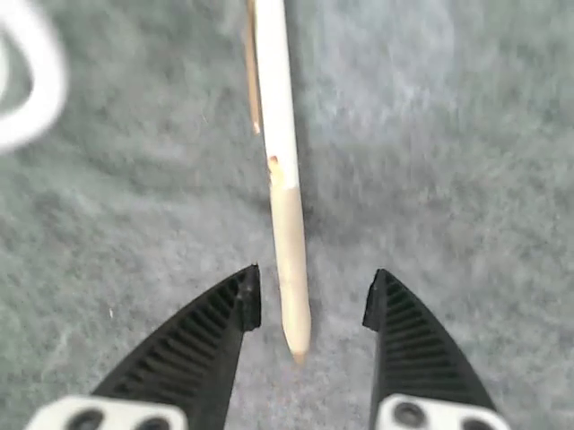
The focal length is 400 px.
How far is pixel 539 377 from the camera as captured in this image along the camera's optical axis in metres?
0.16

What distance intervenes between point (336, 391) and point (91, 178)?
0.425 ft

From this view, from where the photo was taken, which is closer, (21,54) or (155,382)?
(155,382)

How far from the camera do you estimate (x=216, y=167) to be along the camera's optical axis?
151 mm

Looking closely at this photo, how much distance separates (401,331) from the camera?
102 mm

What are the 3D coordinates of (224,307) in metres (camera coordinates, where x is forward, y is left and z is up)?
(0.113, 0.020, -0.026)

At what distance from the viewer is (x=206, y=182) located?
0.15 metres

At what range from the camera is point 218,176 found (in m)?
0.15

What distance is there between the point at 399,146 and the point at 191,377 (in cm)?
10.2

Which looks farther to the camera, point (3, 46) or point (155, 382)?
point (3, 46)

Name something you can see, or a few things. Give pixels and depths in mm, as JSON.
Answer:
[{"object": "pencil", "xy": [285, 206], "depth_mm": 143}]

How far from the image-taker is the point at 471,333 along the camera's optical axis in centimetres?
15.8

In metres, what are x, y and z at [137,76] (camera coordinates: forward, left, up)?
(0.146, 0.056, 0.050)

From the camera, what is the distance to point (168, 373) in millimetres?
88

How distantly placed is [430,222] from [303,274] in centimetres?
5.1

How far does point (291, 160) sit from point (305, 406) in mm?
104

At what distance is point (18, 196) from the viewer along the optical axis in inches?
6.29
